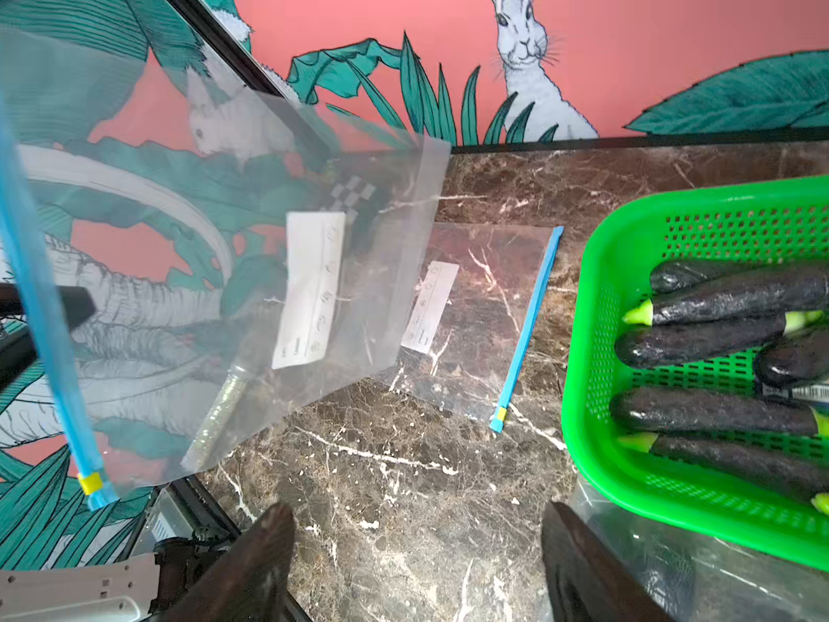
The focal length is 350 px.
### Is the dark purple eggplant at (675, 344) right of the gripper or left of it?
It's right for the dark purple eggplant at (675, 344).

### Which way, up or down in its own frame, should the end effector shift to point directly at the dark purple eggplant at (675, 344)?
Shift down.

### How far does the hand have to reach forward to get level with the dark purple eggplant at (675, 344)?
About 225 millimetres, forward only.

